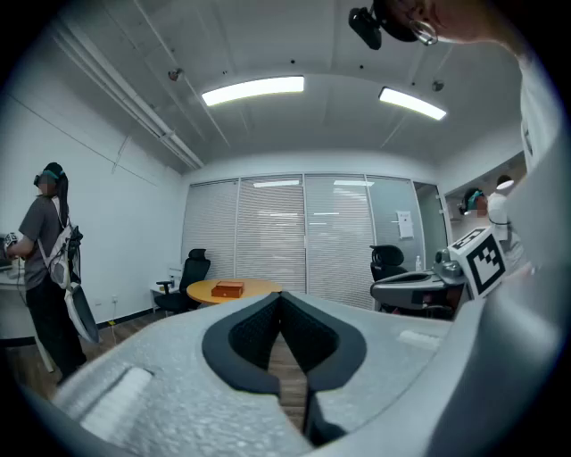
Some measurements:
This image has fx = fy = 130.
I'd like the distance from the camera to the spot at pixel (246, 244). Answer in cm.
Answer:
206
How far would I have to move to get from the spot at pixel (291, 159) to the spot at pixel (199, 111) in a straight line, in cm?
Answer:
206
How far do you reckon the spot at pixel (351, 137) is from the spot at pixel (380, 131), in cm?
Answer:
83
